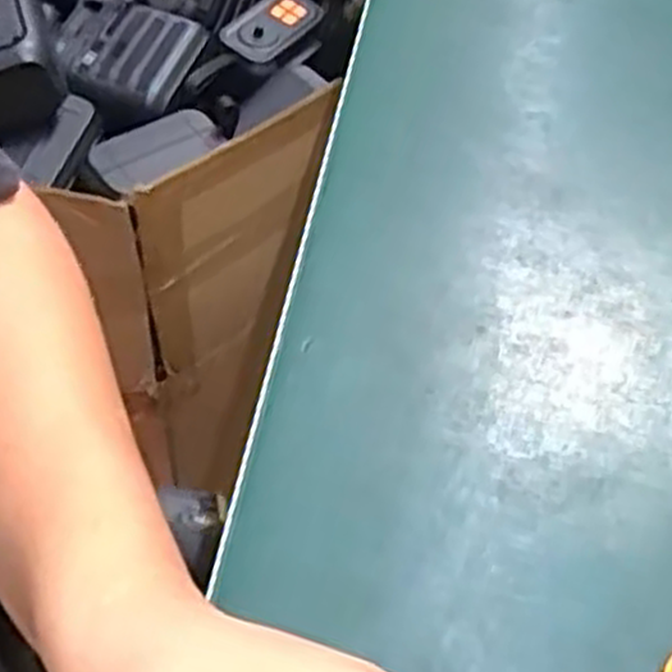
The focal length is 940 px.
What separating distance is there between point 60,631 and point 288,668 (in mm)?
65

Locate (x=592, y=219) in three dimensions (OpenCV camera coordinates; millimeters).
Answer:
(115, -52, 410)

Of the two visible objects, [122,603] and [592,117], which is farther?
[592,117]

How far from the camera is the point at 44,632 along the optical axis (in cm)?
27.9

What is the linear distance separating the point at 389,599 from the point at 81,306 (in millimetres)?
159

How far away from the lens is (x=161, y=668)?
10.31 inches

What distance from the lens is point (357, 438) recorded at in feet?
1.20

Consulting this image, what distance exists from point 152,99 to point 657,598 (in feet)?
1.41

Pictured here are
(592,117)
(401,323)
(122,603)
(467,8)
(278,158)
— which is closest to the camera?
(122,603)

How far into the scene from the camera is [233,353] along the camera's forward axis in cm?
73.9

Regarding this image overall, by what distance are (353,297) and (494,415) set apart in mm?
77

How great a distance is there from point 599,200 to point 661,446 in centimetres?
11.6

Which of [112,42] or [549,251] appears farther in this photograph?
[112,42]

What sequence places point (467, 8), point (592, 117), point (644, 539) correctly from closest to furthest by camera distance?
point (644, 539) < point (592, 117) < point (467, 8)

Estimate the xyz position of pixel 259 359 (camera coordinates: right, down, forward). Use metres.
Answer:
(-0.061, 0.017, 0.768)

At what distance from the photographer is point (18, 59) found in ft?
1.72

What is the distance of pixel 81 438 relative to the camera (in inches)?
12.37

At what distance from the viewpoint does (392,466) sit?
35.8 centimetres

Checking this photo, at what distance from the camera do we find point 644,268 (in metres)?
0.40

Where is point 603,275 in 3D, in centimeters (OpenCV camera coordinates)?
(11.5, -2.6, 39.6)

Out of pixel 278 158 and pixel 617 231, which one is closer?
pixel 617 231

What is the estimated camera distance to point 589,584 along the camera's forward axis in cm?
33.9

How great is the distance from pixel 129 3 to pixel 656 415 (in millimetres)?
451
